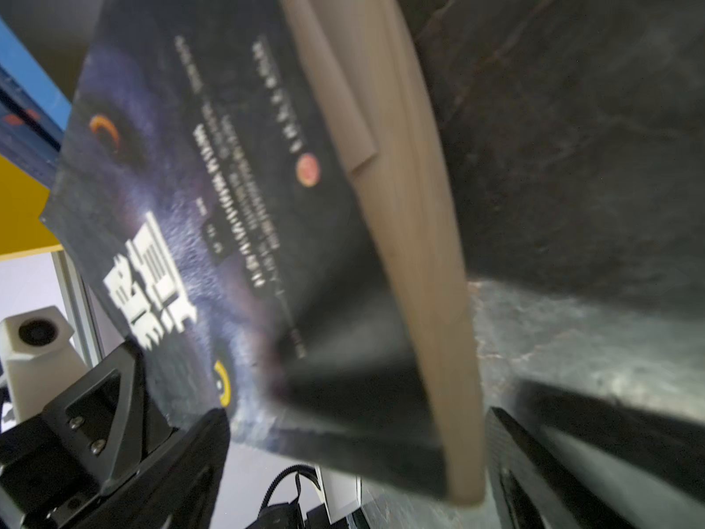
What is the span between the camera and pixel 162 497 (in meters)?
0.07

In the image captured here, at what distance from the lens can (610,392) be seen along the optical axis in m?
0.07

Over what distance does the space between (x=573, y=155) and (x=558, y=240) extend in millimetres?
18

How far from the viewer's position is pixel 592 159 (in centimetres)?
6.0

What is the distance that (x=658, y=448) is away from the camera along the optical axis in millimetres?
62

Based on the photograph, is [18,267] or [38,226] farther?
[18,267]

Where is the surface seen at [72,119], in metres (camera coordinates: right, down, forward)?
(-0.122, -0.059, 0.127)

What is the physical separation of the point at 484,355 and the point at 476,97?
0.257ft

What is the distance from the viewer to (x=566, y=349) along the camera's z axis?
7.5 cm

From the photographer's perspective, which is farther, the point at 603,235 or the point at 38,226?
the point at 38,226

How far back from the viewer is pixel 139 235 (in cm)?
13.1

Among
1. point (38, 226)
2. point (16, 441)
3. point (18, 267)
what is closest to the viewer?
point (16, 441)

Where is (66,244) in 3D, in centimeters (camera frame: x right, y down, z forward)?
(-17.9, -1.2, 18.6)

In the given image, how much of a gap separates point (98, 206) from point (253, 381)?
115 millimetres

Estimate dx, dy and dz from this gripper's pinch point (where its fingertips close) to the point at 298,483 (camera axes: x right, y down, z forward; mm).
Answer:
(-84, 273, 379)

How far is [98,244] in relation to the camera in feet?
0.53

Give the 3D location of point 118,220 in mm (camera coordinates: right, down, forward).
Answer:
(-110, -19, 139)

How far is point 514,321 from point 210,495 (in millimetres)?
104

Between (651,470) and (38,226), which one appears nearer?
(651,470)

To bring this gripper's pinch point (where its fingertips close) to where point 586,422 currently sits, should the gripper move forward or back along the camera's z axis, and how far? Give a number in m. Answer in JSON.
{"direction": "back", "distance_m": 0.021}

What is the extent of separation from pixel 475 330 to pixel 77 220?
21.1 centimetres

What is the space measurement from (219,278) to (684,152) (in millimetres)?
117

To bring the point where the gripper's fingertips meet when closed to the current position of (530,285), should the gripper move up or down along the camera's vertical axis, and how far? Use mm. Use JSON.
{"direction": "up", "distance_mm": 42}

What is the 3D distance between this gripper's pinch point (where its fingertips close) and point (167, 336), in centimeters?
10.9

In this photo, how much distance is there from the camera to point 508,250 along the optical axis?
8.5 centimetres

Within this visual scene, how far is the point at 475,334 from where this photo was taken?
0.347 ft

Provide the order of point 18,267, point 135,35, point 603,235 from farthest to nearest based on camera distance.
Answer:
1. point 18,267
2. point 135,35
3. point 603,235
